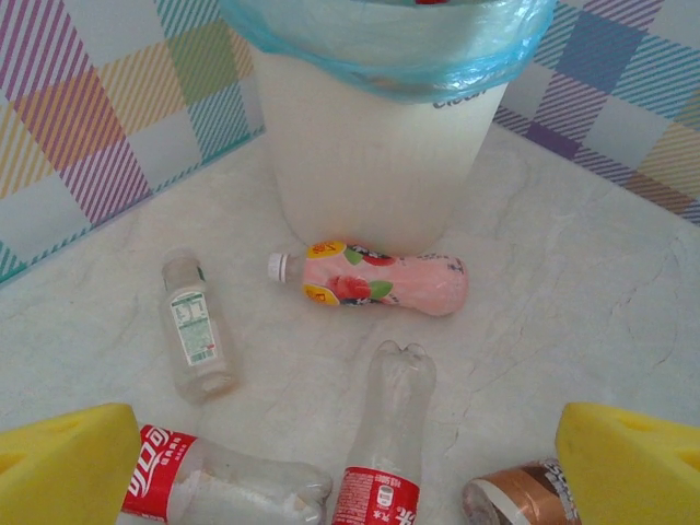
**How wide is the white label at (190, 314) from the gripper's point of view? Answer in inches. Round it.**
The real width of the white label at (190, 314) is roughly 1 in.

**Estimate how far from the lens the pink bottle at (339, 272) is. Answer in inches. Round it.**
The distance from the camera to the pink bottle at (339, 272) is 17 in.

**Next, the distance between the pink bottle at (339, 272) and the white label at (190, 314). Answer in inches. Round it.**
The straight-line distance between the pink bottle at (339, 272) and the white label at (190, 314) is 6 in.

